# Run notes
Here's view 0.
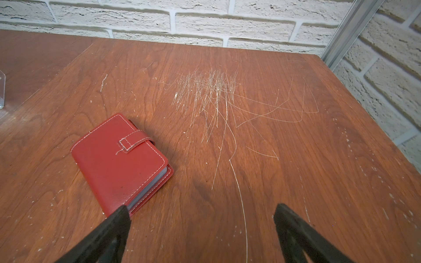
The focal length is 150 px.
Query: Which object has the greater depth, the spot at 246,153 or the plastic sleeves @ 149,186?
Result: The spot at 246,153.
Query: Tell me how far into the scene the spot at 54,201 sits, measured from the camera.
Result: About 0.159m.
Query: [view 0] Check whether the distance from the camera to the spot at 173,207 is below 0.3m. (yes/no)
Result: Yes.
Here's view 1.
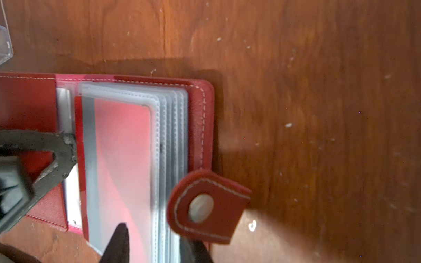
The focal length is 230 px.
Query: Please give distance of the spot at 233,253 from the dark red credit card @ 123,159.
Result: About 0.066m.
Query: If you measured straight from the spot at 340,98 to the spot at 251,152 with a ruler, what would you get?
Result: About 0.037m.
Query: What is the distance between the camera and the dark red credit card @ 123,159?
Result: About 0.106m.
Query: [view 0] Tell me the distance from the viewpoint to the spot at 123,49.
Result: About 0.369m.
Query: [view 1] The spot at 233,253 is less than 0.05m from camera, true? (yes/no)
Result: No.
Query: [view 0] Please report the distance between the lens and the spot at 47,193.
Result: About 0.163m.
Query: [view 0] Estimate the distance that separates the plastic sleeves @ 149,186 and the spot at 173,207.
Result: About 0.035m.
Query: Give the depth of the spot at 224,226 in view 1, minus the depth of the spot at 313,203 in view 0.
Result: -0.072m.
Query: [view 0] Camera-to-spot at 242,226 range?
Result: About 0.153m.
